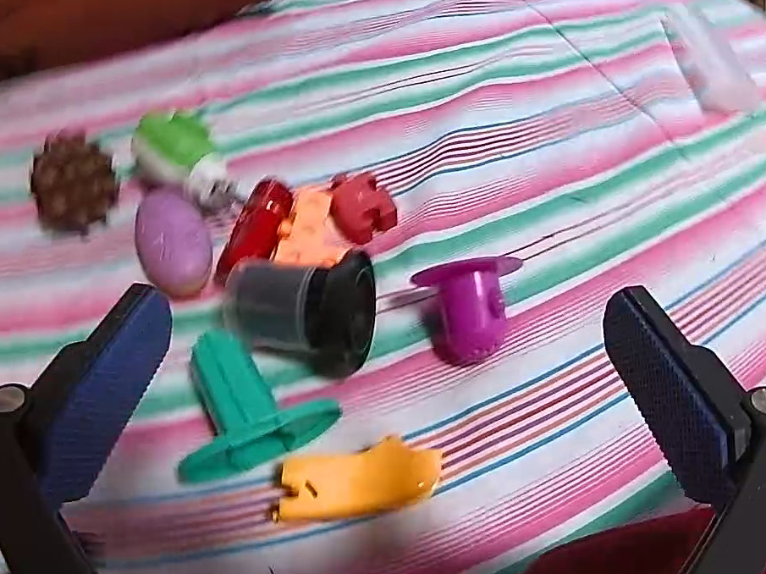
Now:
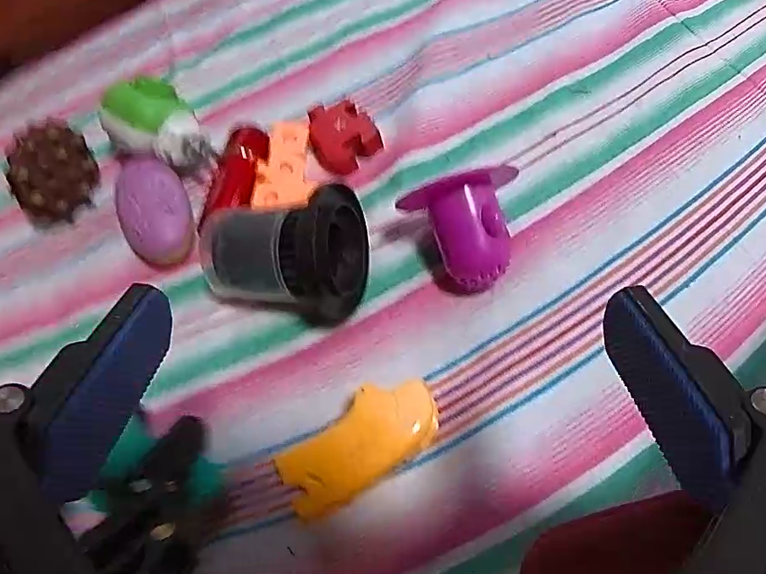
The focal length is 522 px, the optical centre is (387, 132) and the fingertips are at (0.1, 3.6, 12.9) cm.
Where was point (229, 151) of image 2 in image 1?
[254, 201]
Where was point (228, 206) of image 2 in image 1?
[253, 255]
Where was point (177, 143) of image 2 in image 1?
[207, 185]
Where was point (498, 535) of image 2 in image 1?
out of view
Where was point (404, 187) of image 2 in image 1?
[415, 262]
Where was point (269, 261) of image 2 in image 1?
[294, 310]
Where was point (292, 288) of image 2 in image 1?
[310, 340]
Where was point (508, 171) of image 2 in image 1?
[513, 262]
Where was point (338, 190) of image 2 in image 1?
[360, 257]
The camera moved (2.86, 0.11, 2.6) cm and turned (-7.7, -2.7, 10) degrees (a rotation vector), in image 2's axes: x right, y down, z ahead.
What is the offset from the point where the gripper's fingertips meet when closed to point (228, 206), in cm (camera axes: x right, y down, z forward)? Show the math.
Same point in image 1: (253, 255)
Lens distortion: small
With the camera's turn undone = (253, 255) rotated by (7.7, 2.7, -10) degrees = (298, 201)
Disparity in x = 298 - 228 = 70 px
Pixels from centre = 298 - 387 = -89 px
Depth = (focal length · move right - pixels from centre · move ahead) / disparity = (522 · 2.86 - (-89) · 2.6) / 70 = (1492.92 - (-231.4)) / 70 = 1724.32 / 70 = 24.6 cm
Right of the camera ≈ -7.8 cm
Down from the camera ≈ 3.6 cm
From the fingertips = (right, down, depth) - fingertips = (-7.8, 3.6, 24.6) - (0.1, 3.6, 12.9) = (-7.9, 0.0, 11.7) cm
Would closing now pinch that exact spot? no
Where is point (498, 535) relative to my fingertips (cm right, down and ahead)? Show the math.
Same point in image 1: out of view, so can't triangulate
Estimated depth ≈ 14.7 cm
Right of the camera ≈ 4.1 cm
Down from the camera ≈ 14.9 cm
From the fingertips = (right, down, depth) - fingertips = (4.1, 14.9, 14.7) - (0.1, 3.6, 12.9) = (4.0, 11.3, 1.8) cm
Would closing now pinch that exact spot? no
